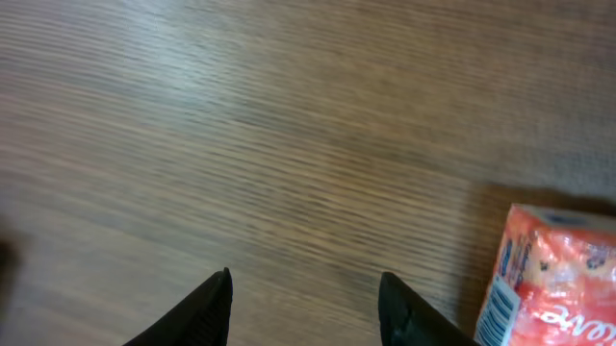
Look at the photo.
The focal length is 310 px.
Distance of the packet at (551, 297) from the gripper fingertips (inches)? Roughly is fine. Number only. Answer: 3
